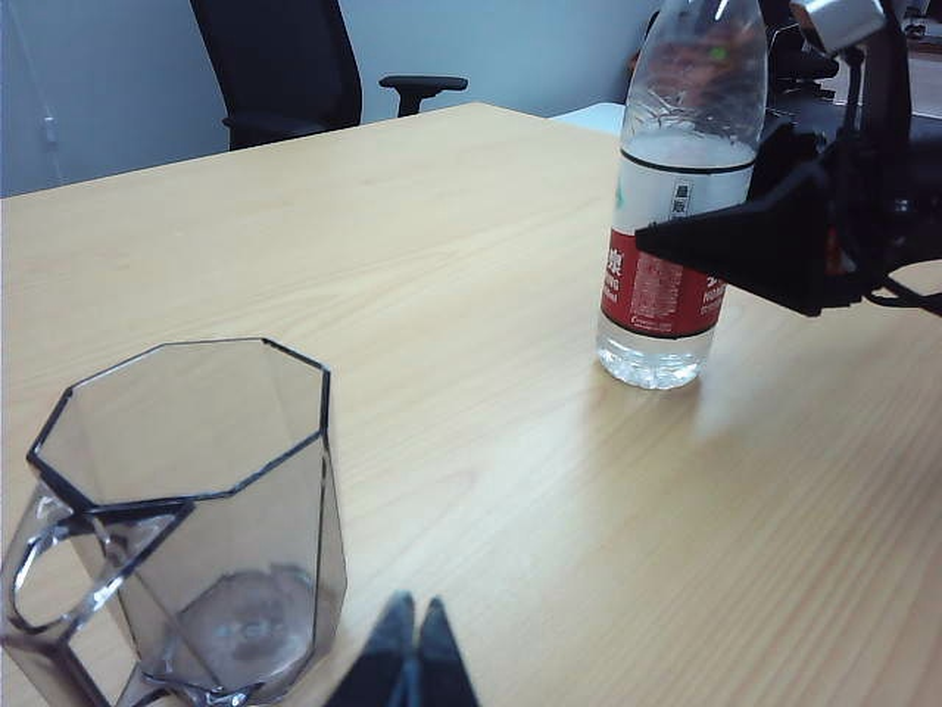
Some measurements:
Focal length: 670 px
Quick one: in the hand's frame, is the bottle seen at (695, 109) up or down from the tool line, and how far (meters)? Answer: up 0.030 m
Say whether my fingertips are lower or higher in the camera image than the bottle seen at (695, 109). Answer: lower
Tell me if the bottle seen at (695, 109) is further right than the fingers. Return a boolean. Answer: true
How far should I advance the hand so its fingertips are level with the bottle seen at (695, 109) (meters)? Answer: 0.249 m
